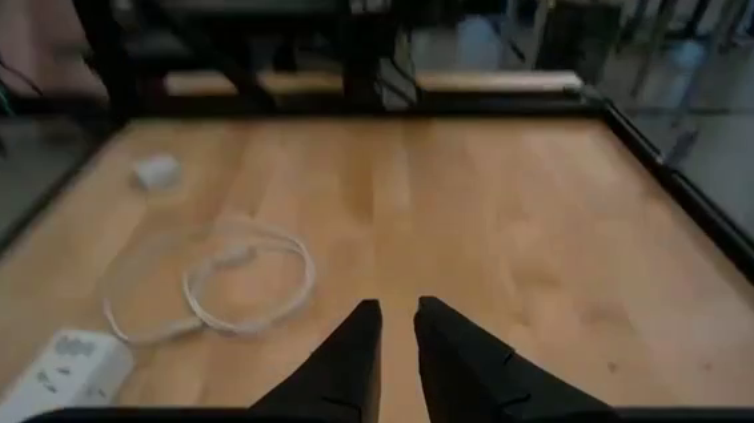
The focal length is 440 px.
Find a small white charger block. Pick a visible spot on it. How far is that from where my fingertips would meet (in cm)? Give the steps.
Where the fingertips would meet: at (399, 315), depth ≈ 10.9 cm
Small white charger block: at (155, 170), depth ≈ 50.9 cm
Ahead = object depth - fingertip depth = 50.9 - 10.9 = 40.0 cm
Right of the fingertips ≈ -24.8 cm
Down from the fingertips ≈ -10.2 cm
Total distance = sqrt(ahead^2 + right^2 + down^2) = sqrt(40.0^2 + (-24.8)^2 + (-10.2)^2) = 48.2 cm
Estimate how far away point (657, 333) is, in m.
0.348
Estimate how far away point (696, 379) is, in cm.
31.5
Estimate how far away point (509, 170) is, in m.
0.533
